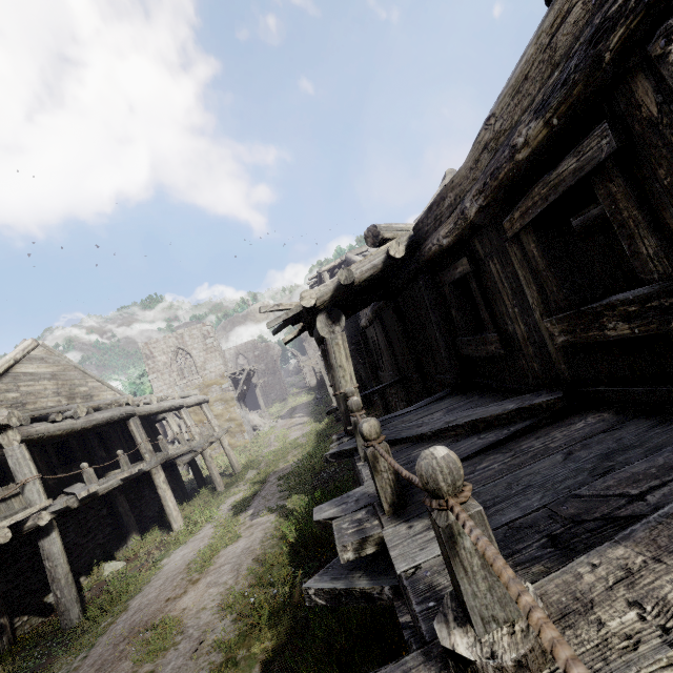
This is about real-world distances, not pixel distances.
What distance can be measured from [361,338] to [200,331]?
19.2 m

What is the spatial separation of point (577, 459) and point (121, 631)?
853cm

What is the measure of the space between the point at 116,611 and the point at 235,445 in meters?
22.0

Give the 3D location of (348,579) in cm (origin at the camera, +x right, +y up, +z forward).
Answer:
(9, -191, 263)

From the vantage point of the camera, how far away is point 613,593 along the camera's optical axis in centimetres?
132

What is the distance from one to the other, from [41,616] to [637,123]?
602 inches

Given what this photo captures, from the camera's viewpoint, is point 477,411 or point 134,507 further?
point 134,507

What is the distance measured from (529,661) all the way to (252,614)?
5.63 metres

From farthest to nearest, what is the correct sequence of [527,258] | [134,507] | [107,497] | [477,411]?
[134,507] > [107,497] > [477,411] > [527,258]

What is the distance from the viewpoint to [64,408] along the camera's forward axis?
1100 cm

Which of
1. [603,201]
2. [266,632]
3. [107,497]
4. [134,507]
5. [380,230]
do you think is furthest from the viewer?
[134,507]

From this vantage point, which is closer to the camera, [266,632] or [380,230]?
[266,632]

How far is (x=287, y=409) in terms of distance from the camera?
4041cm

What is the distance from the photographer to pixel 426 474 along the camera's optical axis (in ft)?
4.57

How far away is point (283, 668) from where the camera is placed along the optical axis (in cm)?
423

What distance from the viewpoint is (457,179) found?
426cm

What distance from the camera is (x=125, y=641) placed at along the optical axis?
6039 millimetres

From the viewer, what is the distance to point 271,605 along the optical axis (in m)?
5.39

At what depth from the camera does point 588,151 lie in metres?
2.38

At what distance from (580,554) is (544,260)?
2518mm

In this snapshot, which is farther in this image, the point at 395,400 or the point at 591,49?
the point at 395,400

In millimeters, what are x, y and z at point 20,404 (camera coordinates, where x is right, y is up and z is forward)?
(-11166, -2397, 11891)

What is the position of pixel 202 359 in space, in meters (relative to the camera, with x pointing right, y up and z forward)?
(-11.72, -1.98, 29.42)
